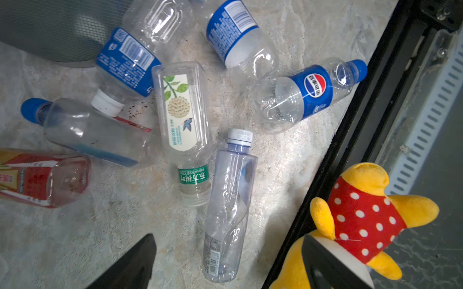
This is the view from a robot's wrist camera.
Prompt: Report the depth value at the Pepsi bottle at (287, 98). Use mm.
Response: 179 millimetres

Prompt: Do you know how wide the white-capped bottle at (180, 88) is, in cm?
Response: 5.6 centimetres

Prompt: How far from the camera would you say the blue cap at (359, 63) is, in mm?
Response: 209 millimetres

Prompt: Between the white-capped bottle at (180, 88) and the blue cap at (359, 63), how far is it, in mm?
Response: 227 millimetres

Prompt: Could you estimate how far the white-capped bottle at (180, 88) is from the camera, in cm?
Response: 17.5 centimetres

